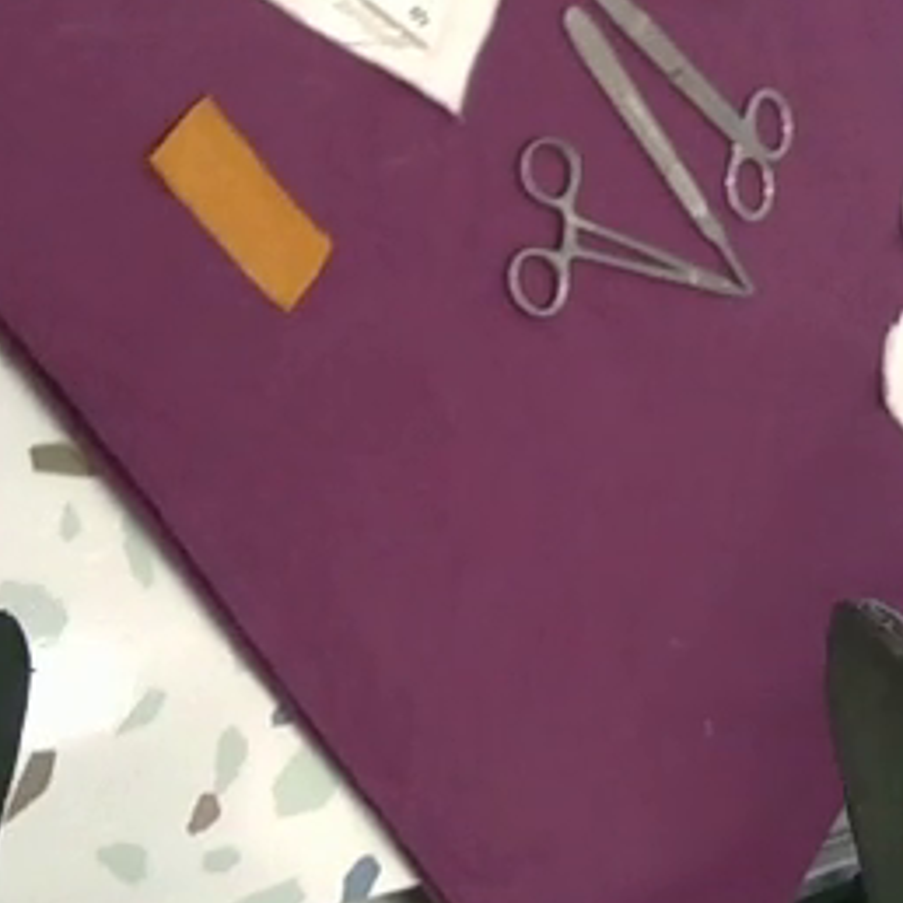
The maximum extent of the orange strip is roughly 2 inches.
A string stretched from the cloth near (537, 561) to the orange strip near (211, 169) would measure 7 inches.
Of the two, the orange strip and the cloth near (537, 561), the farther is the cloth.
